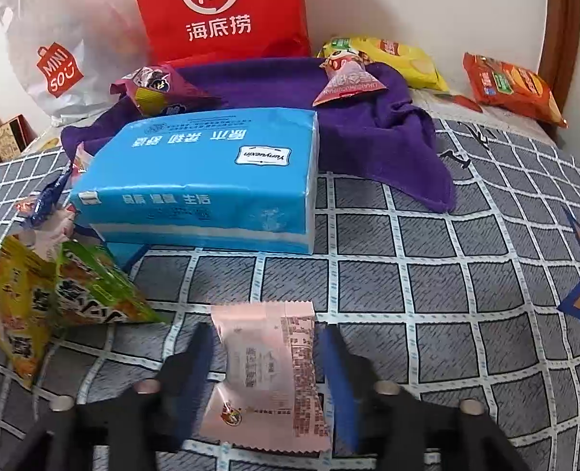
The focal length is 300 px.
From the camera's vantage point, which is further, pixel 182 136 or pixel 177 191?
pixel 182 136

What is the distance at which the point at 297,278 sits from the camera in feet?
0.543

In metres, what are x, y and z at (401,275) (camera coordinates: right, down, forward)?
(0.066, 0.022, 0.164)

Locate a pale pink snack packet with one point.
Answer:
(270,375)

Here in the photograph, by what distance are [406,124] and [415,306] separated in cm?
14.5

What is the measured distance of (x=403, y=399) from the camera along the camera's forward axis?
68 millimetres

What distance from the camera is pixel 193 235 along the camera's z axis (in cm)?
17.4

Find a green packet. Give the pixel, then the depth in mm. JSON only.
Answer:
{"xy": [94, 289], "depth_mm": 125}

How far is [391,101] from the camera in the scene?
25.9cm

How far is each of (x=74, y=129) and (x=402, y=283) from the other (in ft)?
1.145

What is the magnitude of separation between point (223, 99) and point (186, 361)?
0.329 metres

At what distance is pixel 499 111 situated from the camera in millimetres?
333

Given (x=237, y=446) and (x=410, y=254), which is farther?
(x=410, y=254)

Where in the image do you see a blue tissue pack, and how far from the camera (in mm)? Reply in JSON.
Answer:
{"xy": [204, 179], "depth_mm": 143}

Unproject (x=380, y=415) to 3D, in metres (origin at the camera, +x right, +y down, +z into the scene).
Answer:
(0.025, 0.048, 0.066)

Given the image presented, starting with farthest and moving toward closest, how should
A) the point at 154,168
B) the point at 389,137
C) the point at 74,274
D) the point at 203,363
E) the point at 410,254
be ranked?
the point at 389,137
the point at 410,254
the point at 154,168
the point at 74,274
the point at 203,363

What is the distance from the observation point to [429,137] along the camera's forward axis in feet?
0.715

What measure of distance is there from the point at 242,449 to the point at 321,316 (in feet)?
0.257

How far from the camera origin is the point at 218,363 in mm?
134

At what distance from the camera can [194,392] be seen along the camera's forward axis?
77 mm
